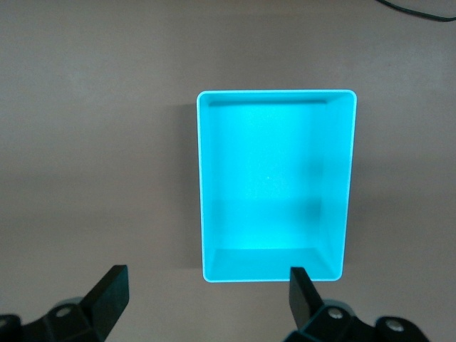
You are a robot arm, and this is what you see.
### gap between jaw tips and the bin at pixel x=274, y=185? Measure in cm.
Roughly 35.9 cm

